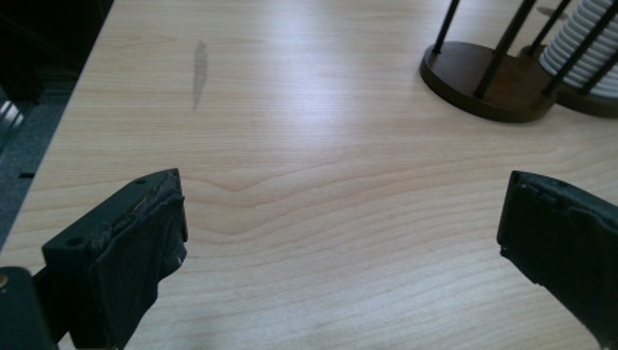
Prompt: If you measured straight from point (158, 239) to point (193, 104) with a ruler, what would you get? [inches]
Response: About 5.7 in, straight-line.

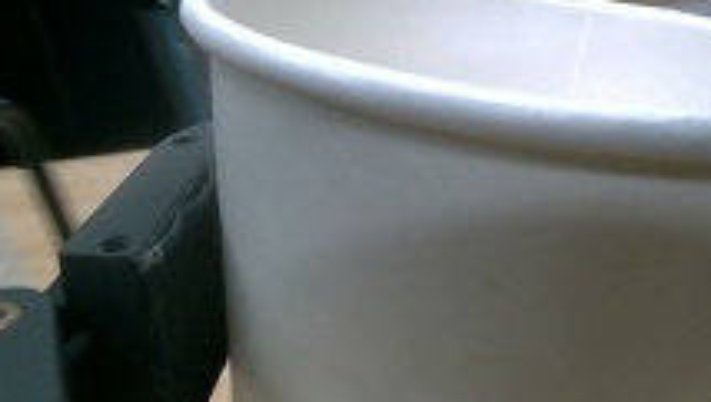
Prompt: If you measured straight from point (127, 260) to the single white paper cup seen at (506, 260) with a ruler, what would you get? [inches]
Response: About 1.4 in, straight-line.

